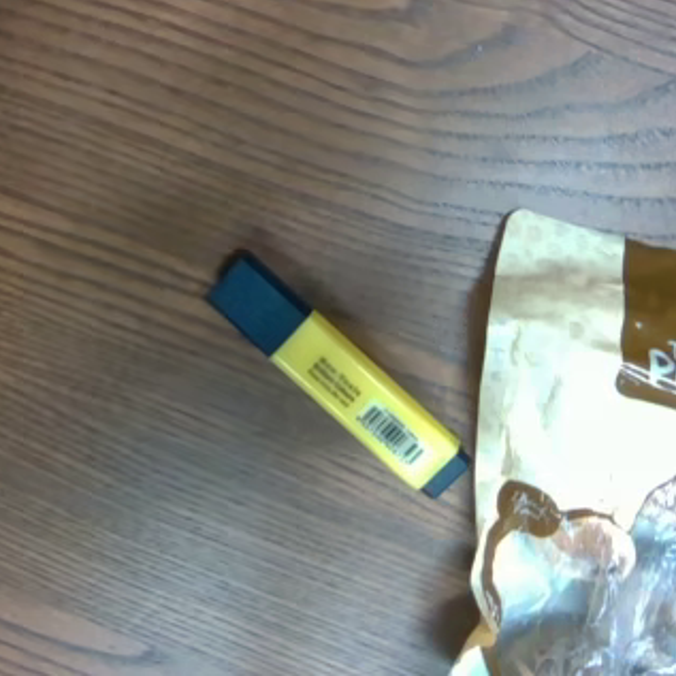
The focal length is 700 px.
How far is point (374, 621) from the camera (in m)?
0.28
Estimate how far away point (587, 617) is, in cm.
24.8
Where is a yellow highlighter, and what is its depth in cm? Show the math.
Location: (269, 314)
Endpoints: (223, 272), (452, 480)
Apparent span = √((452 − 223)² + (480 − 272)²) = 309 px
True span ≈ 11.4 cm
Depth = focal length × true span ÷ apparent span = 700 × 11.4 ÷ 309 = 25.8 cm
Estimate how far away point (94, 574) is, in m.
0.29
